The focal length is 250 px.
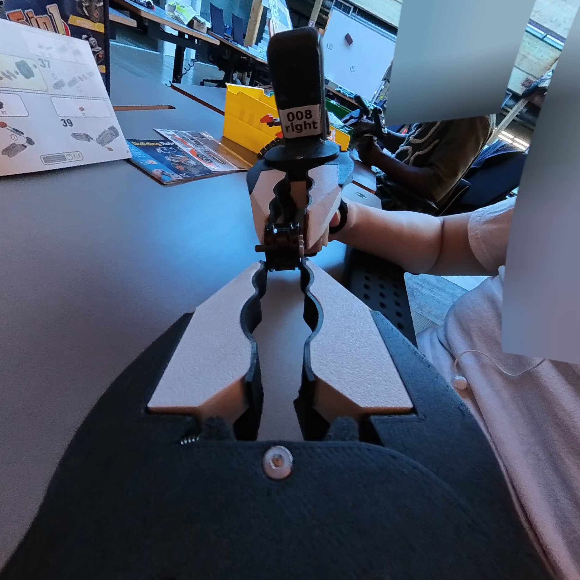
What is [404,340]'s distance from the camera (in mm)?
83

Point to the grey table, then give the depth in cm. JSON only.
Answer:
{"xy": [114, 245], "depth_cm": 24.5}

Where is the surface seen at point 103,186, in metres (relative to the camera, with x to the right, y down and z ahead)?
(-0.224, -0.125, 0.300)

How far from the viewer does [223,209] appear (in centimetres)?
37.2

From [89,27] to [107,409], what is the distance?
452 millimetres

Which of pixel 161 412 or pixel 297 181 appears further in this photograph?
pixel 297 181

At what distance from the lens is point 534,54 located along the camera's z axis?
4373mm

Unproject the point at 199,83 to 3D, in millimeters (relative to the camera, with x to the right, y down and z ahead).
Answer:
(-1442, -3284, 3955)

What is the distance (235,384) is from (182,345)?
25mm

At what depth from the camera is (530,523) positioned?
0.175m

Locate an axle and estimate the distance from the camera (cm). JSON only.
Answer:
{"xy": [282, 246], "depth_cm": 14.5}

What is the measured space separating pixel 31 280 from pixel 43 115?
204 millimetres

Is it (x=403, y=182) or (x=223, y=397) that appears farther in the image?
(x=403, y=182)

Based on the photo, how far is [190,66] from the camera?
4120 mm

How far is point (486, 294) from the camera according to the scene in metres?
0.293

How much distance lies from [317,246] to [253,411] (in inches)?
5.59

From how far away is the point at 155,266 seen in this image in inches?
9.73

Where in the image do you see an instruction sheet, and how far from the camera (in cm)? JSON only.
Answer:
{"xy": [42, 107], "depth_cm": 26.0}

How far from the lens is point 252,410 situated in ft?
0.611

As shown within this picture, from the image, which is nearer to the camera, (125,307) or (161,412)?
(161,412)
